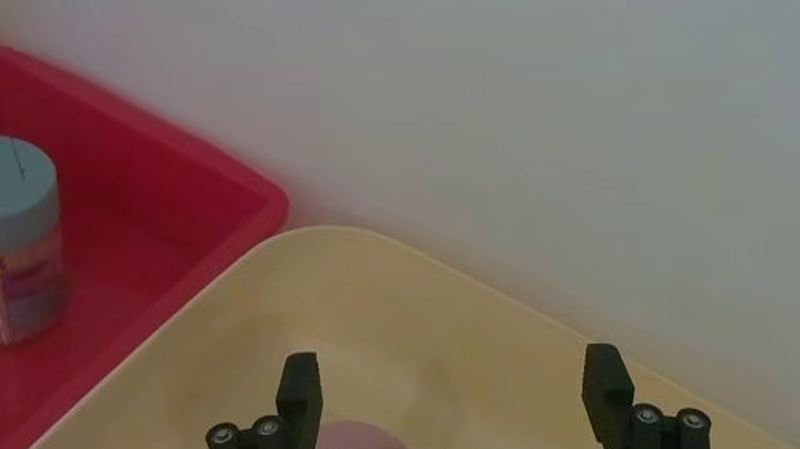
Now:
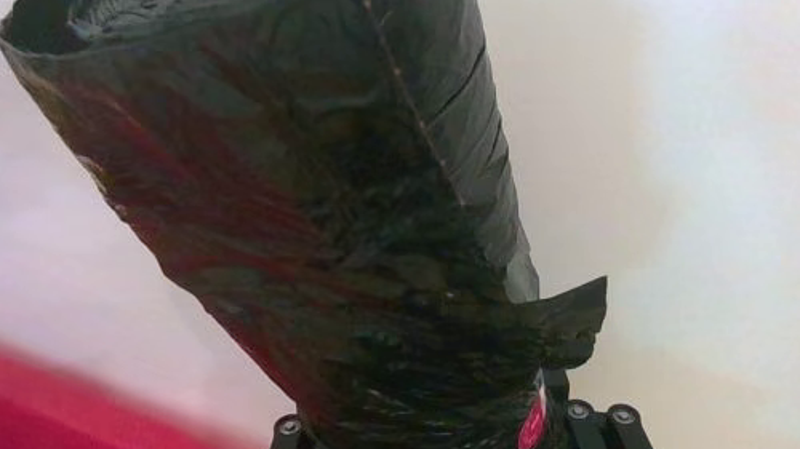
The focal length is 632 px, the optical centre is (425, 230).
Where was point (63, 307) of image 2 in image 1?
[152, 37]
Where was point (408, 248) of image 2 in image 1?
moved
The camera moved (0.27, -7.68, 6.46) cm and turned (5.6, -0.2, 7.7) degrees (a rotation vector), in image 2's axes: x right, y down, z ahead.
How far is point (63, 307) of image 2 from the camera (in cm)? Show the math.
Same point in image 1: (152, 37)
Lens distortion: small
With the camera's turn undone = (152, 37) rotated by (-5.6, 0.2, -7.7) degrees = (142, 140)
Disparity in y = 140 - 307 = -167 px
Pixels from centre = 140 - 230 = -90 px
Depth = (focal length * move down - pixels from centre * move ahead) / disparity = (632 * (-7.68) - (-90) * 6.46) / (-167) = (-4853.76 - (-581.4)) / (-167) = -4272.36 / (-167) = 25.6 cm
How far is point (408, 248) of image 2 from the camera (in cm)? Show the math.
Same point in image 1: it moved, so can't triangulate
Estimated depth ≈ 7.1 cm
